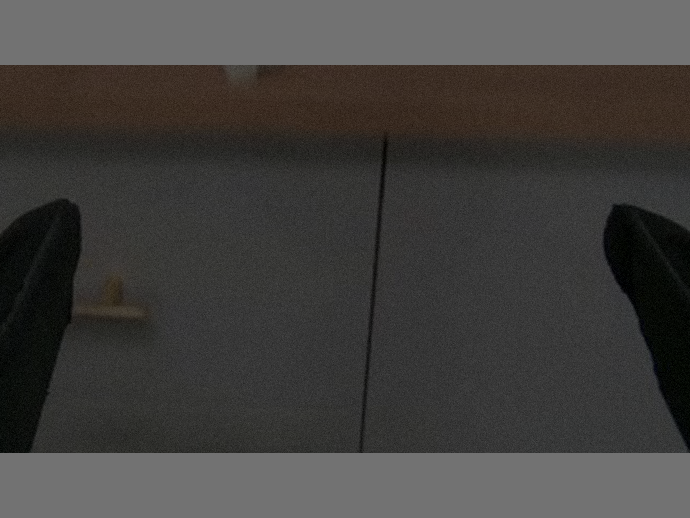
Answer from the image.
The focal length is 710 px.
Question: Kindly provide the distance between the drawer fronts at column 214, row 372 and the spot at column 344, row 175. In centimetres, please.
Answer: 19.5 cm

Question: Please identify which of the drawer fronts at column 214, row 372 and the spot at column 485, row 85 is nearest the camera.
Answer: the spot at column 485, row 85

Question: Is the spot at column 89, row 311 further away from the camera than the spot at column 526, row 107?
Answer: yes

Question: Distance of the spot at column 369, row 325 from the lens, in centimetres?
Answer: 47.1 cm

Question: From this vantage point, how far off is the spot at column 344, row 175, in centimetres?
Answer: 38.1 cm

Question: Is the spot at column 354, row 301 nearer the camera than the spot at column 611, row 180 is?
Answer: no

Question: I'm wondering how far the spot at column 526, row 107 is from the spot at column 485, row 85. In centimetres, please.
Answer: 2.4 cm

